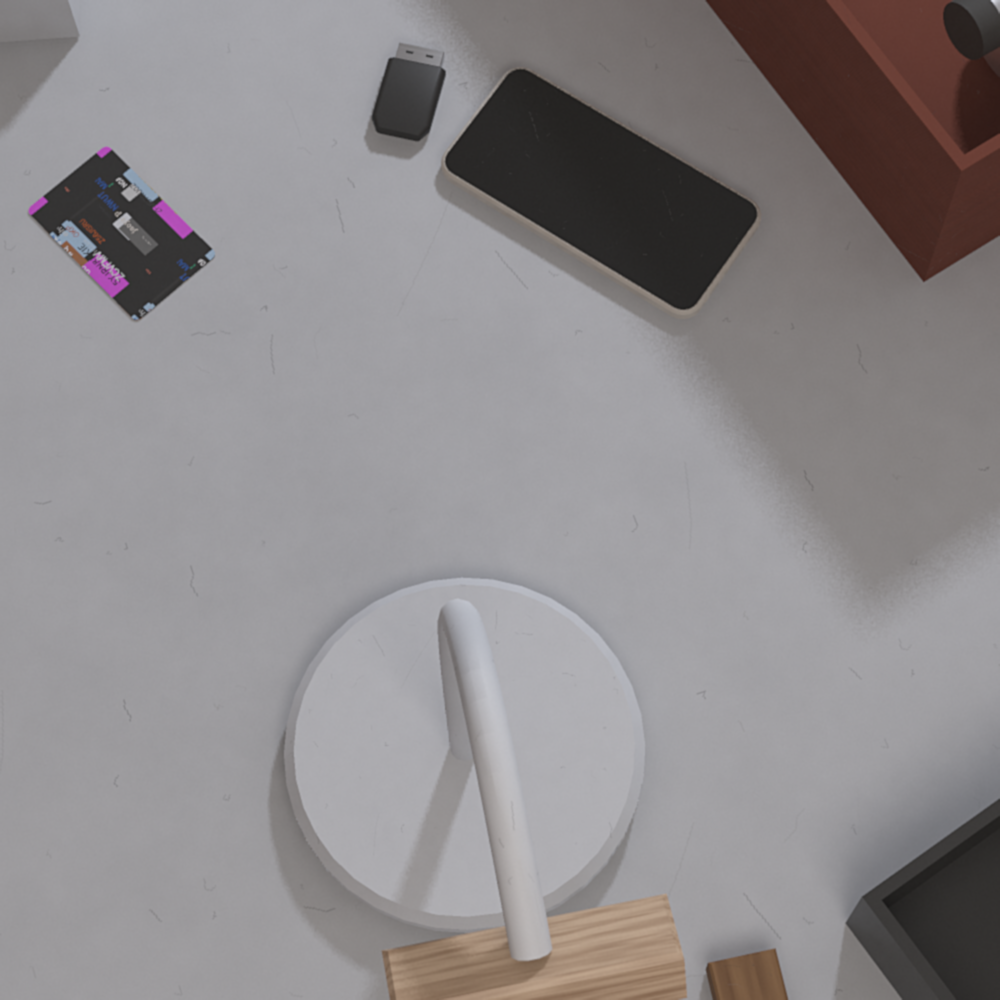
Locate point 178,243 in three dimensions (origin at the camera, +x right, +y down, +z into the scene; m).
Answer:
(-0.162, -0.129, 1.271)

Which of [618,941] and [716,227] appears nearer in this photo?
[618,941]

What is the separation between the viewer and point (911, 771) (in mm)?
1174

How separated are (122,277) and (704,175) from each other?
0.974 ft

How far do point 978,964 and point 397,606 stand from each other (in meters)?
0.312

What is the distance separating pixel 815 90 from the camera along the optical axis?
124.9 cm

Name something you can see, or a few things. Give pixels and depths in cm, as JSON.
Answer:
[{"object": "card", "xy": [121, 233], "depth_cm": 127.3}]

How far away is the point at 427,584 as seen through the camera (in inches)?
46.96

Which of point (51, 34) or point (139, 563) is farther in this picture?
point (51, 34)

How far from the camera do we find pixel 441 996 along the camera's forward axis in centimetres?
76.2

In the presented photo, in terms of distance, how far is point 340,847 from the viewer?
3.763 feet

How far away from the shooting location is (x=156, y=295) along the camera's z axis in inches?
49.66

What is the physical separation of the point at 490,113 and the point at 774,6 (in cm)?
15.4

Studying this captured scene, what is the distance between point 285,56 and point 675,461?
0.982ft

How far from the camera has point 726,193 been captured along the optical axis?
1268mm

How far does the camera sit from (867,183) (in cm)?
125.4

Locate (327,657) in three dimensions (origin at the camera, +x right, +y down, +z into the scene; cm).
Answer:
(-8.1, 7.4, 117.8)

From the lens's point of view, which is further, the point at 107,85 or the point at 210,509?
the point at 107,85
